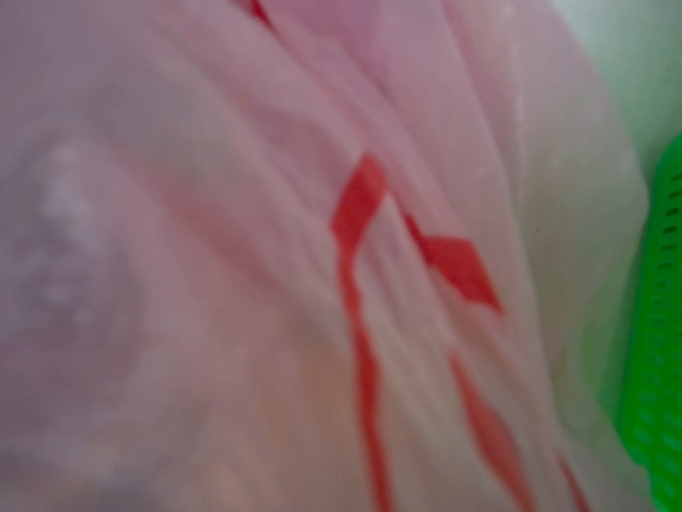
How much distance separates the camera from pixel (677, 170)?
Answer:
It's 12.7 cm away.
please estimate depth for pixel (493, 484)
Answer:
The camera is 12.7 cm from pixel (493, 484).
Who's closer to the camera, pixel (504, 492) or pixel (637, 239)?
Answer:
The nearer one is pixel (504, 492).
